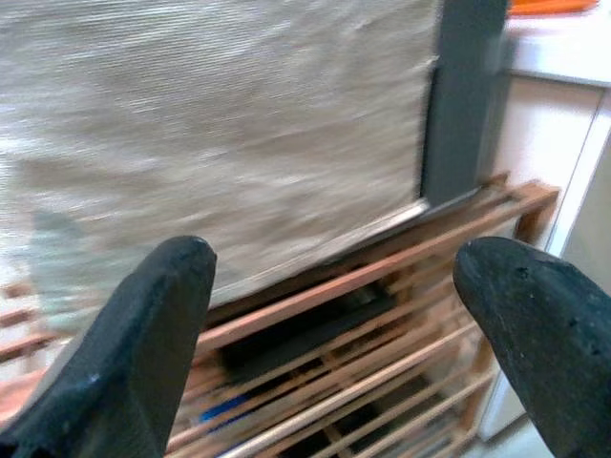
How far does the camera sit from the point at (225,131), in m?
0.259 m
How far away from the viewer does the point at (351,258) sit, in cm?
39.5 cm
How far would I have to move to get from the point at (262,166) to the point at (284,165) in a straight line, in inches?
0.8 in
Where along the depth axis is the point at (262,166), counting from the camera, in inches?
11.2 in
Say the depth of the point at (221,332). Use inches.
13.0 in
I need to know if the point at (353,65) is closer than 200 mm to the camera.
no
